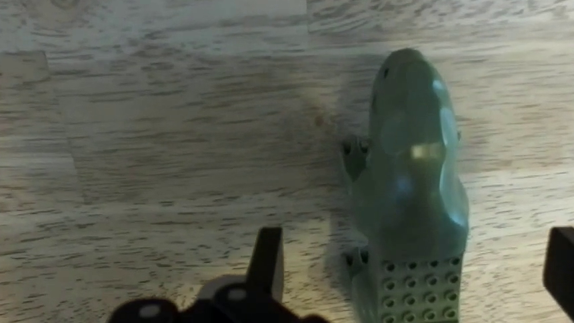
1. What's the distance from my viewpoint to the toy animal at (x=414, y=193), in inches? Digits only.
6.0
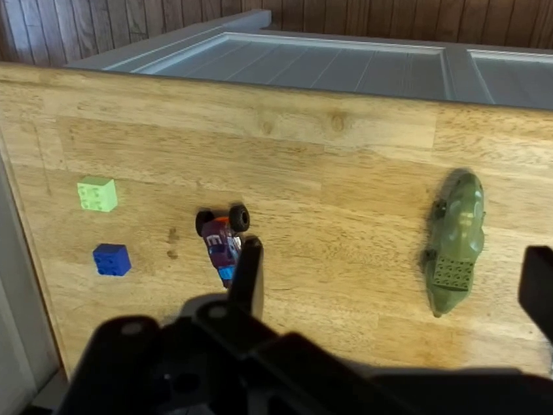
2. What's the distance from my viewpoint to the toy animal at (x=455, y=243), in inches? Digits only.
15.4
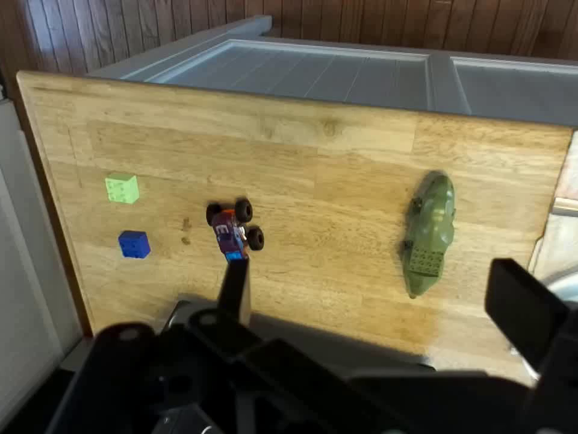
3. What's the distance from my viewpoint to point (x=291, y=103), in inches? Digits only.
18.2
